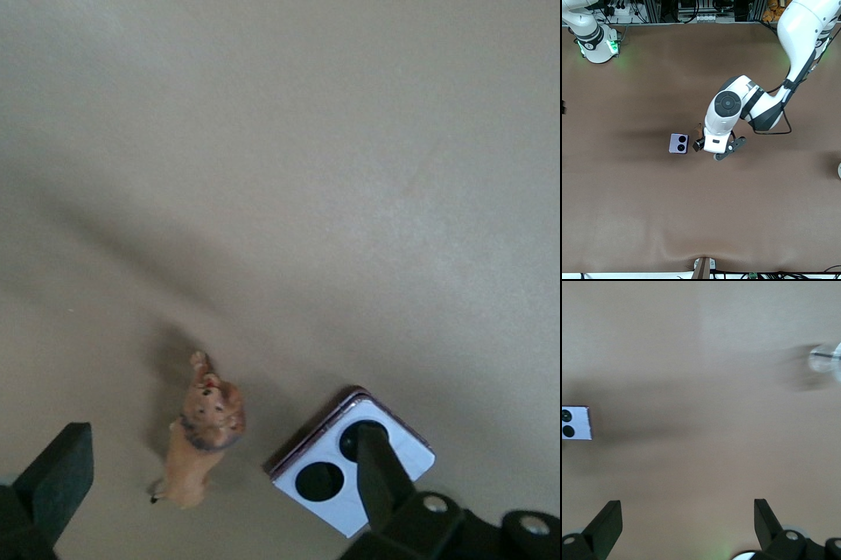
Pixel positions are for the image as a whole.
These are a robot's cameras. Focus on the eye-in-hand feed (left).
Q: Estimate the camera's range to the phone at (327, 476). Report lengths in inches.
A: 11.0 in.
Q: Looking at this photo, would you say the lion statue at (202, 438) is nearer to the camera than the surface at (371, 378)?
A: yes
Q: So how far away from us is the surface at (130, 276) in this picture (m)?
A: I'd estimate 0.252 m.
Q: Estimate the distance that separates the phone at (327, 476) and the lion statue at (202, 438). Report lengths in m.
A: ~0.104 m
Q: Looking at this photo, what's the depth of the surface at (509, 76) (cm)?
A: The camera is 24.6 cm from the surface at (509, 76).
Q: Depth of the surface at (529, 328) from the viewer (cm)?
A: Estimated at 28.8 cm.
